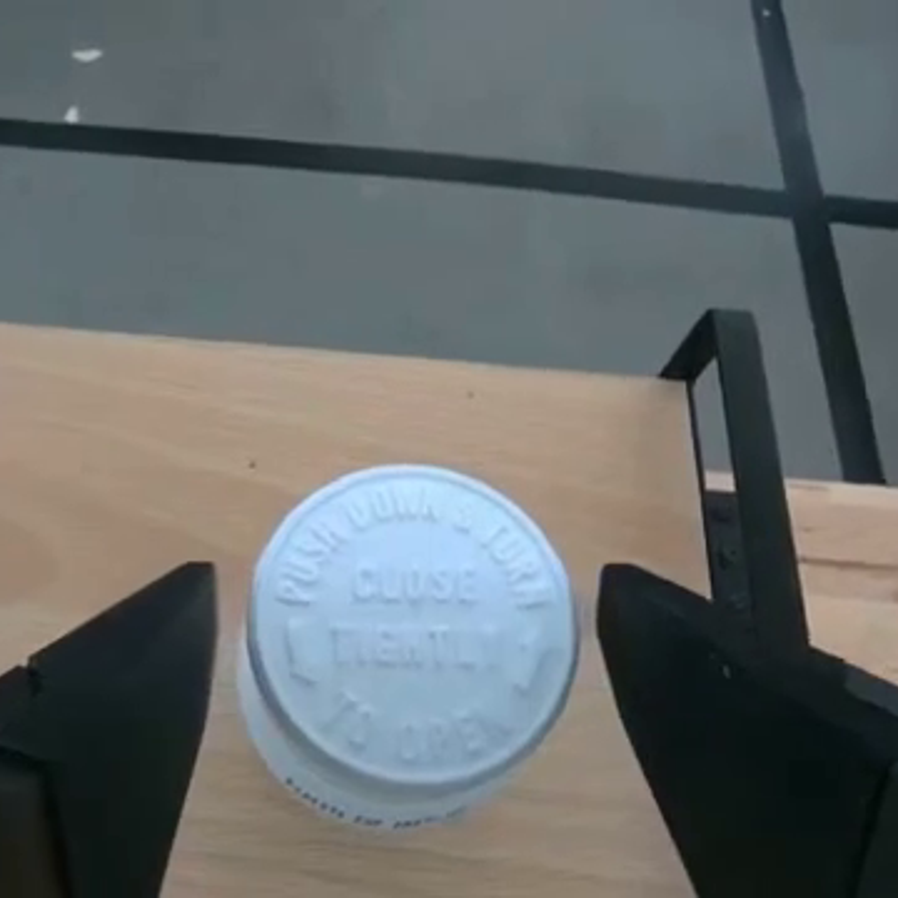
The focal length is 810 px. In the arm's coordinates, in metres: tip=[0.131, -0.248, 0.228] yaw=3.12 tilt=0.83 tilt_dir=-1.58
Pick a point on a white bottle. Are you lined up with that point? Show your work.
White bottle: pixel (405, 642)
Spot straight below the gripper: (419, 590)
Gap right in the image ≈ -0.003 m
Gap up in the image ≈ -0.008 m
Image right, in the arm's axes = (cos(yaw), sin(yaw)) = (cos(3.12), sin(3.12)) = (-1.000, 0.022)
Image up, in the arm's axes = (-sin(yaw), cos(yaw)) = (-0.022, -1.000)
Move = gap right * image right + gap up * image up = -0.003 * (-1.000, 0.022) + (-0.008) * (-0.022, -1.000) = (0.003, 0.008) m
New position = tip + move = (0.131, -0.248) + (0.003, 0.008) = (0.134, -0.240) m
Length of the move = sqrt(0.003^2 + 0.008^2) = 0.009 m
Lined up (within 0.02 m)? 0.009 < 0.02, so yes
